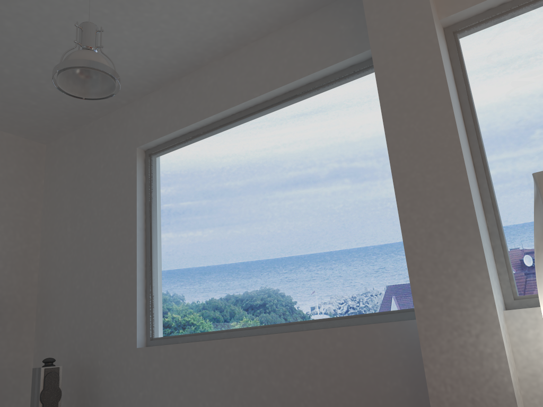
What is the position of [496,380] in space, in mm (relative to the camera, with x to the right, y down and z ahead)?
(1069, 840, 2234)

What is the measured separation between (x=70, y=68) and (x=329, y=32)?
5.93 feet

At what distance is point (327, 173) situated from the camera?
3.35 m

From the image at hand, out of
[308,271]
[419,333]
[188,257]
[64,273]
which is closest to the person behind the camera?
[419,333]

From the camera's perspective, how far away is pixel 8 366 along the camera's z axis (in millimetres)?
4440

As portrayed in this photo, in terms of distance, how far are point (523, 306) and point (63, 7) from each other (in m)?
3.47

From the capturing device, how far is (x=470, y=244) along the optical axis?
2.42m

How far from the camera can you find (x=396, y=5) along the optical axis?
9.63ft

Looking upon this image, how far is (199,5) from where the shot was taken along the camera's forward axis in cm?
337

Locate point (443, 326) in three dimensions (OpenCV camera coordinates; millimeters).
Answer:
(883, 630, 2412)

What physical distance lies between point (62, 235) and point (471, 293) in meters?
3.97

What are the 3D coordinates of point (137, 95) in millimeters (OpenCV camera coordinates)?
(-1270, -1028, 4460)

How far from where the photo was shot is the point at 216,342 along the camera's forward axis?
344 centimetres

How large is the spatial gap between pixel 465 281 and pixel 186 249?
91.5 inches

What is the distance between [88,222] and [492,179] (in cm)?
361

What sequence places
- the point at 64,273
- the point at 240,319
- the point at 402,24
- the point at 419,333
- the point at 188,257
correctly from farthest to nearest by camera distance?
the point at 64,273 → the point at 188,257 → the point at 240,319 → the point at 402,24 → the point at 419,333

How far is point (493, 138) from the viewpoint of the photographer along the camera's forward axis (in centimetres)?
277

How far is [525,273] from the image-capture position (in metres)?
2.54

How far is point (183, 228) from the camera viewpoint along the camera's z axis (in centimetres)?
403

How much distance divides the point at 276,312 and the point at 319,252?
0.54 metres

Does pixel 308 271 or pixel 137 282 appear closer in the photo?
pixel 308 271

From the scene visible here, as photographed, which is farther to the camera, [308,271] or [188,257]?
[188,257]

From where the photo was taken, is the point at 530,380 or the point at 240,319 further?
the point at 240,319
